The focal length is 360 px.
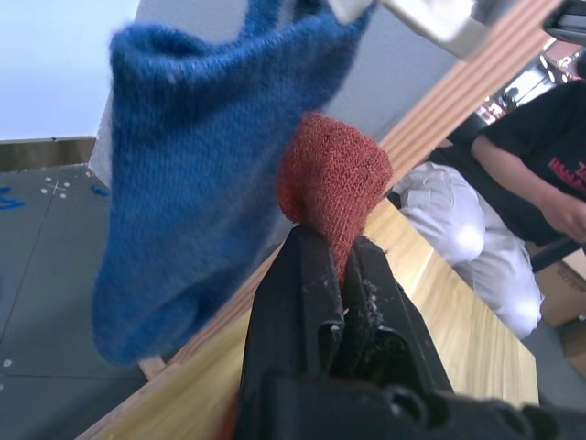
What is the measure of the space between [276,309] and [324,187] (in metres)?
0.029

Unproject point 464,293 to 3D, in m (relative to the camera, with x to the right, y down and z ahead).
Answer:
(0.216, 0.091, 0.452)

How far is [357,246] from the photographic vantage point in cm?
7.7

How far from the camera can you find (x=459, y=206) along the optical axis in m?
0.941

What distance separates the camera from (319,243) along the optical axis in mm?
75

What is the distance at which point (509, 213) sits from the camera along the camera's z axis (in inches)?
39.80

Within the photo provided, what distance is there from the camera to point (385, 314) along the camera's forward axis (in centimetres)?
6.4

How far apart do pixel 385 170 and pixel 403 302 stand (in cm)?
3.1

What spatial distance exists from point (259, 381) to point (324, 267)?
0.024 m

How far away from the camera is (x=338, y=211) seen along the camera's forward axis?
0.078 metres

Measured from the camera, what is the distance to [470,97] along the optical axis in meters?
0.307

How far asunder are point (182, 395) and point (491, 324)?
380mm

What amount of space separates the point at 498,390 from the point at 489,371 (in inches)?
0.79

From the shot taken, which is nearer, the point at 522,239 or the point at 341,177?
the point at 341,177

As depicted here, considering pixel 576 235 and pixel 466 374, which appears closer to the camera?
pixel 466 374

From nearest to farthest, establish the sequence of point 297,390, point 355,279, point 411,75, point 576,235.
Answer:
point 297,390 → point 355,279 → point 411,75 → point 576,235

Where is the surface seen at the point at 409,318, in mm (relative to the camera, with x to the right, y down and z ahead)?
(21, 18, 66)

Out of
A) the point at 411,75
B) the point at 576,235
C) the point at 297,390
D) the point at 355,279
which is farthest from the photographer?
the point at 576,235

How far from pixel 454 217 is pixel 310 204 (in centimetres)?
93.0

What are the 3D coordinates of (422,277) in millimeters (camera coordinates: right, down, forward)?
(156, 67, 433)

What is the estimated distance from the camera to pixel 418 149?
0.347 m

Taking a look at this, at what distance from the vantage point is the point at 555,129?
867mm

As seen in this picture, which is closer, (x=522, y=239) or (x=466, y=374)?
(x=466, y=374)
